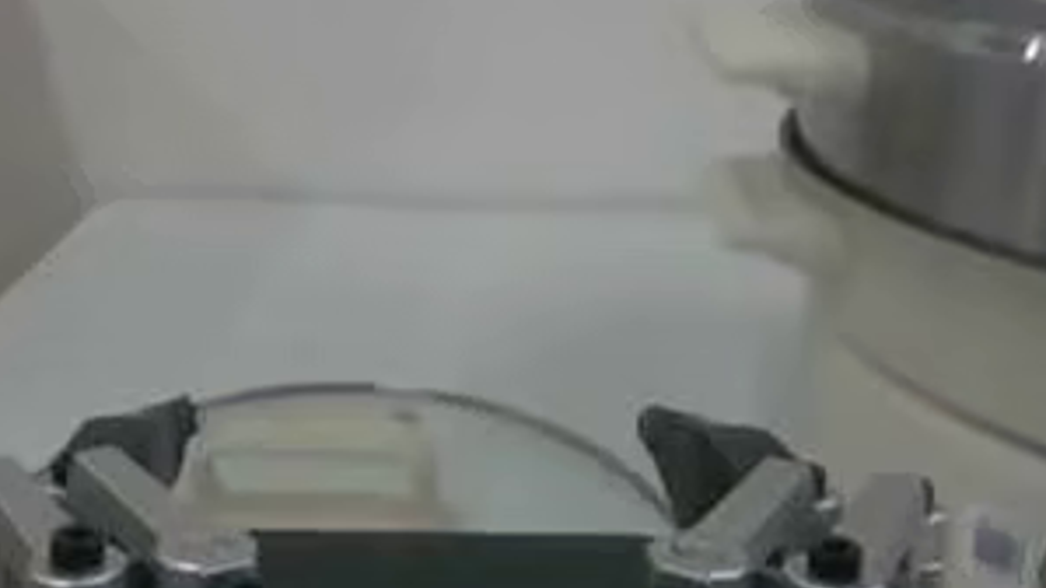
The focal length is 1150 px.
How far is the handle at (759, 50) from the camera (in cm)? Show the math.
Real span ≈ 5.1 cm
Endpoints: (701, 50), (862, 50)
Span in the image = 862 − 701 = 161 px
Distance = focal length × real span / span in the image = 1150 × 5.1 / 161 = 36.4 cm
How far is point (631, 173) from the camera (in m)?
0.771
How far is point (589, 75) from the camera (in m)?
0.760
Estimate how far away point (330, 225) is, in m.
0.752
